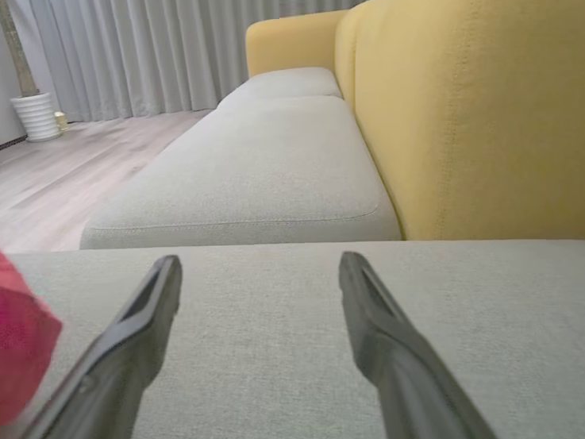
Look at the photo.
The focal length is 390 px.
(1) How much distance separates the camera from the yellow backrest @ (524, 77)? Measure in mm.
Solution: 468 millimeters
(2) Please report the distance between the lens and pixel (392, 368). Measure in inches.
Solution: 3.0 inches
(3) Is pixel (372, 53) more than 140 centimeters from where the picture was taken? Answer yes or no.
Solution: no
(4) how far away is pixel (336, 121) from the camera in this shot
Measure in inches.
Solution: 44.5 inches
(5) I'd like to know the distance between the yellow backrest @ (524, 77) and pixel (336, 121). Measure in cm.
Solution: 68.7 centimeters
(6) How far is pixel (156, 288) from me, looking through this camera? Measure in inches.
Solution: 3.6 inches
